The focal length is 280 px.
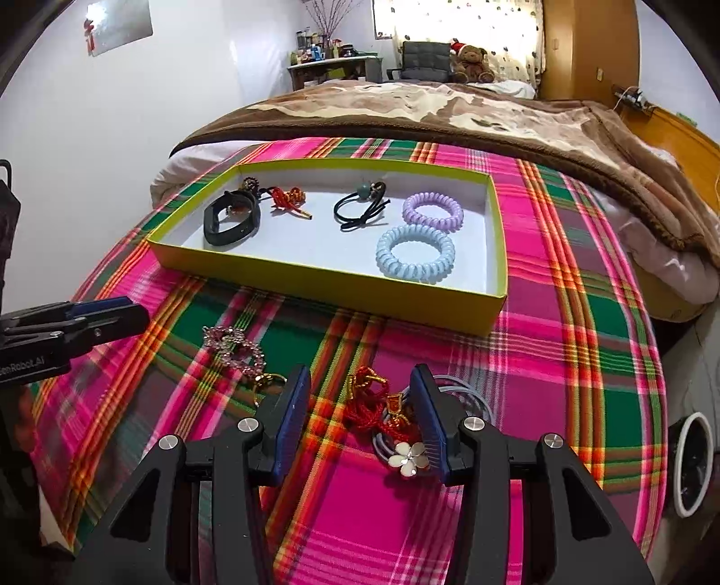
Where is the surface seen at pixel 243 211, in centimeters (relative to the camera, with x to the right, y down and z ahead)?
(-11.6, -9.3, 25.5)

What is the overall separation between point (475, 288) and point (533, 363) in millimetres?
61

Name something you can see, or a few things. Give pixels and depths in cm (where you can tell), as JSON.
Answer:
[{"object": "red-gold knotted cord ornament", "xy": [371, 400]}, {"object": "shallow yellow-green cardboard tray", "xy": [288, 288], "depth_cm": 16.6}, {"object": "pink rhinestone brooch", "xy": [234, 348], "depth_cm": 15.3}]

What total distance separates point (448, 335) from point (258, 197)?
0.227m

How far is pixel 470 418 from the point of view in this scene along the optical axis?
0.252ft

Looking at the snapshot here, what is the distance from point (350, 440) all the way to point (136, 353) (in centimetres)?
16.6

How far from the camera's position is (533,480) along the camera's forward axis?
2.23 inches

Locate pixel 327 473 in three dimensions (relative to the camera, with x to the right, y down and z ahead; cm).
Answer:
(-1.3, 7.6, 10.6)

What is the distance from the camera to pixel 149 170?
40.75 inches

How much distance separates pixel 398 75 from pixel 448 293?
2582mm

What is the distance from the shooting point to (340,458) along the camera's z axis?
11.0cm

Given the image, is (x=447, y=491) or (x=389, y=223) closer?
(x=447, y=491)

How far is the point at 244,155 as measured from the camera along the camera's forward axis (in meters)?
0.391

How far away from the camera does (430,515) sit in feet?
0.293

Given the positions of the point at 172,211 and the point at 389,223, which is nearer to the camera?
the point at 389,223

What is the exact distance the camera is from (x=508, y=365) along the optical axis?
0.428ft

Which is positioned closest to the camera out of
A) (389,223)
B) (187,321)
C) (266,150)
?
(187,321)

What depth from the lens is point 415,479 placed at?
0.101m
